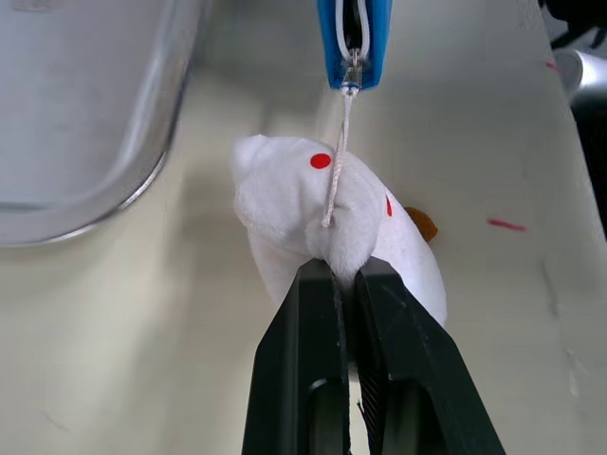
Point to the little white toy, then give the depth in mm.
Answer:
[283,194], 100 mm

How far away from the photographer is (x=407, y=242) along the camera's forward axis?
0.107 metres

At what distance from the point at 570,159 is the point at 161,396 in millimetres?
214

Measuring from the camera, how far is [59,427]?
0.125 meters

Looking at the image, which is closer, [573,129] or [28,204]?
[28,204]

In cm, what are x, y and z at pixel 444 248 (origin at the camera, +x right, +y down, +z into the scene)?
(6.1, 0.9, 16.3)

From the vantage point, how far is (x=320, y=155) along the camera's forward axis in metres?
0.103

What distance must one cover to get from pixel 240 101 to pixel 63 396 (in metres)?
0.142

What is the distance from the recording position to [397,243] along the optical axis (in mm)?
103

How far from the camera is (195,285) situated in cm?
14.5

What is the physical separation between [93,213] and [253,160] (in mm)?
80

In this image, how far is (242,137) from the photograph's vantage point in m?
0.175

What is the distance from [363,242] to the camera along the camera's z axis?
0.088 metres

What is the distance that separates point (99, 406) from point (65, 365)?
0.020 meters

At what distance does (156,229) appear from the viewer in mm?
153

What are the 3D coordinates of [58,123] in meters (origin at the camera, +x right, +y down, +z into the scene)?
(-0.116, -0.049, 0.174)

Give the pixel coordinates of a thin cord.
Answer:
(338, 157)

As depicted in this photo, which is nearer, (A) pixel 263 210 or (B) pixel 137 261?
(A) pixel 263 210

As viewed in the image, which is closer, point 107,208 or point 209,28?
point 107,208
